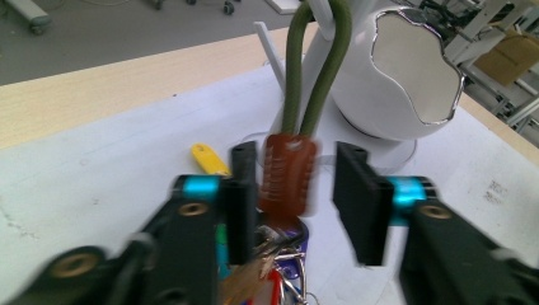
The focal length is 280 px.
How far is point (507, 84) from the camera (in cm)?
239.5
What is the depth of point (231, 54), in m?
0.355
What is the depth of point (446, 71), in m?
0.290
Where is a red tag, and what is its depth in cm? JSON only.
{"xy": [290, 149], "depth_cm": 9.8}
